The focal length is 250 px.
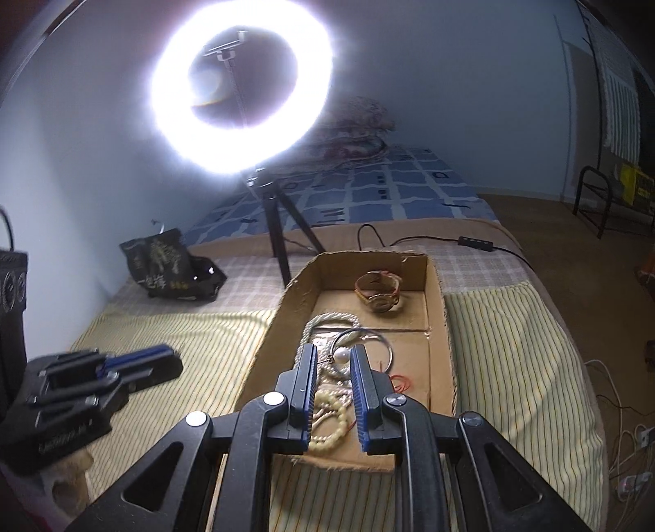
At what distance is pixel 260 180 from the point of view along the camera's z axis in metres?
0.357

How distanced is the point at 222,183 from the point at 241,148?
0.868 meters

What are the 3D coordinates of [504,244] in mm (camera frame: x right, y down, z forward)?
(345, -78, 405)

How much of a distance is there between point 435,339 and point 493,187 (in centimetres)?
168.6

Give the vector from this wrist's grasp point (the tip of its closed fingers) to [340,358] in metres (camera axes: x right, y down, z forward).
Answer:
(0.012, 0.048, 0.149)

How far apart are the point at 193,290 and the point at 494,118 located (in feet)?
5.896

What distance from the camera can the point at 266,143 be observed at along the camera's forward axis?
30.9 cm

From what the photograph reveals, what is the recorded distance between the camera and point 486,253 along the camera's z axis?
389 mm

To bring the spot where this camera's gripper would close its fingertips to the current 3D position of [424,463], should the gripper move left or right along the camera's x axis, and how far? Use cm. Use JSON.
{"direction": "right", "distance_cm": 2.4}

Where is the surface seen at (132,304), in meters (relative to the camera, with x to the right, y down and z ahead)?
(-0.469, 0.048, 0.467)

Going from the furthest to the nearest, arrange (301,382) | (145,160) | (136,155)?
(145,160)
(136,155)
(301,382)

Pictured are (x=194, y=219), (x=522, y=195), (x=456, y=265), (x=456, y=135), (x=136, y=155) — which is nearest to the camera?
(x=456, y=265)

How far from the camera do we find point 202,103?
0.887 feet

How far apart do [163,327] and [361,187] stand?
721mm

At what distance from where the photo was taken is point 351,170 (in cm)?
99.1

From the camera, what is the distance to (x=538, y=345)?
224mm

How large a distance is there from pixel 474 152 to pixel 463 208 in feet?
3.649

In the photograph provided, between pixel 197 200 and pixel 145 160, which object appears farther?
pixel 197 200

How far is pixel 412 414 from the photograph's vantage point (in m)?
0.072

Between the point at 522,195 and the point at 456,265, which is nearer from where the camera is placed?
the point at 456,265

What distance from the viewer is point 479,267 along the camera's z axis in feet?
1.191

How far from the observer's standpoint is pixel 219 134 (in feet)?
0.987

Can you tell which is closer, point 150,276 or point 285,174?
point 150,276

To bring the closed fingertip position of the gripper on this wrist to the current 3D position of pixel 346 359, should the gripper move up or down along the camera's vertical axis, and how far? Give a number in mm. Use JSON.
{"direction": "down", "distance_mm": 49}

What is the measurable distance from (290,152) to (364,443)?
3.782 ft

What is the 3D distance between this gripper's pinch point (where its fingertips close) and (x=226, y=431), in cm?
7.2

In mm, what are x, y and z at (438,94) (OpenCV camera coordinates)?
(650, -1133, 1077)
